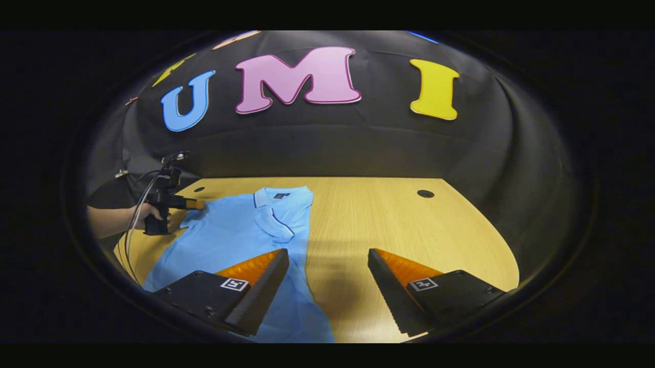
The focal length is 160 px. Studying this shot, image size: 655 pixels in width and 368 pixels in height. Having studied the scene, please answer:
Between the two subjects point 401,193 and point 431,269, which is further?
point 401,193

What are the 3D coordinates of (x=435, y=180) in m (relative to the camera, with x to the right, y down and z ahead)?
(0.443, -0.073, 0.518)

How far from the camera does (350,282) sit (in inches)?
7.98

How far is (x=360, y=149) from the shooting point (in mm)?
486

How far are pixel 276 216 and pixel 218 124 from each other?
474 millimetres

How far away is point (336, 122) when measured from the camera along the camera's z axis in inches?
16.42

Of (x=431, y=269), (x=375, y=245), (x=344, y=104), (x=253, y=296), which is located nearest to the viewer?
(x=253, y=296)

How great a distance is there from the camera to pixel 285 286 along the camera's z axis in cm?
19.4

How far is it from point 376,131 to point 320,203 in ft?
1.011

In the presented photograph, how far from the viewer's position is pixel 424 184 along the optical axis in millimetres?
493

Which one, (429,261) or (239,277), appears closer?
(239,277)

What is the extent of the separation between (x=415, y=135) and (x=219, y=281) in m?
0.580

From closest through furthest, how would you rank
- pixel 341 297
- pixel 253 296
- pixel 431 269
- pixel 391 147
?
1. pixel 253 296
2. pixel 431 269
3. pixel 341 297
4. pixel 391 147

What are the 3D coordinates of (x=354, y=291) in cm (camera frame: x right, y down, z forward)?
(4.0, 16.3, 18.6)

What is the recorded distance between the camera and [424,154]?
45.9cm

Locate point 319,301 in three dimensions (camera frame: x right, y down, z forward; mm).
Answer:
(-13, 174, 171)

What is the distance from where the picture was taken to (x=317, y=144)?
48.6 cm

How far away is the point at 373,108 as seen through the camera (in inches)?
14.33

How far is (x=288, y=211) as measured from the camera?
0.384 m

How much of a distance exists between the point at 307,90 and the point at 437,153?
0.504 m

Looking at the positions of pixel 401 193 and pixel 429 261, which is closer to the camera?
pixel 429 261

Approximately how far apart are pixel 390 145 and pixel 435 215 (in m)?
0.291

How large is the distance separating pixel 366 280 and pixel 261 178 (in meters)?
0.578
